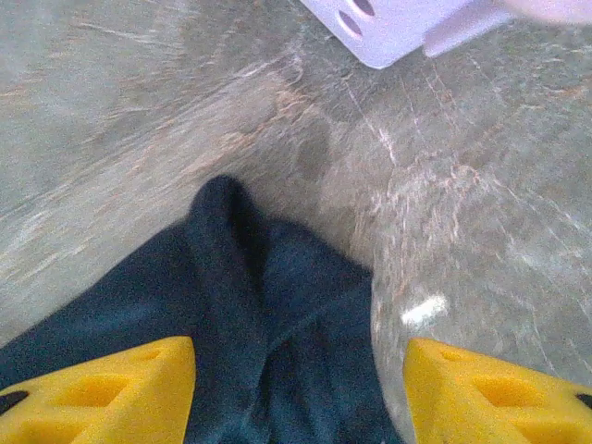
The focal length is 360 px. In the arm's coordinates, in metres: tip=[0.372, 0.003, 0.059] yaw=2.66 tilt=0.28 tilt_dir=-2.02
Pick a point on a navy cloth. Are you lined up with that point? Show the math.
Navy cloth: pixel (268, 314)
Where the gripper would land: (301, 301)
Error right in the image ~ -0.011 m
Error up in the image ~ -0.005 m
Image right, in the arm's axes = (cos(yaw), sin(yaw)) = (cos(2.66), sin(2.66)) = (-0.886, 0.463)
Image up, in the arm's axes = (-sin(yaw), cos(yaw)) = (-0.463, -0.886)
Move = error right * image right + error up * image up = -0.011 * (-0.886, 0.463) + (-0.005) * (-0.463, -0.886) = (0.012, -0.001) m
Goal = tip + move = (0.372, 0.003) + (0.012, -0.001) = (0.384, 0.002) m
Distance to move = sqrt(0.012**2 + (-0.001)**2) = 0.012 m
Lined up (within 0.02 m)? 0.012 < 0.02, so yes
